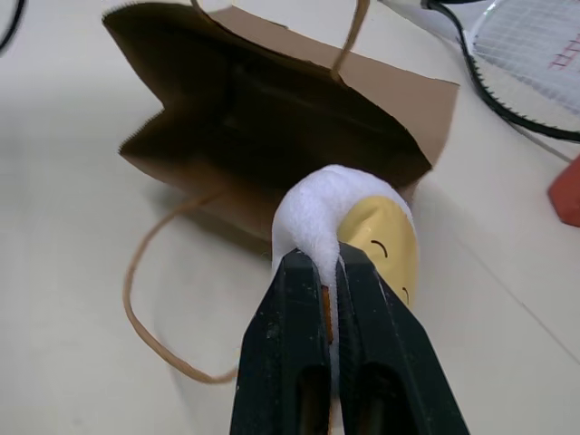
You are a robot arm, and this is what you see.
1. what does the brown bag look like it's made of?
it looks like it's made of brown paper.
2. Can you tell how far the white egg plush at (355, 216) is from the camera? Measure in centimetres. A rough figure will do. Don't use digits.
Eleven centimetres
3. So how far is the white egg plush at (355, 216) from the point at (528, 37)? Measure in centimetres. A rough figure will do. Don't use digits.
Fifty-seven centimetres
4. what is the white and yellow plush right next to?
it's next to the open brown bag.
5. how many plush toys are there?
there is one plush toy.
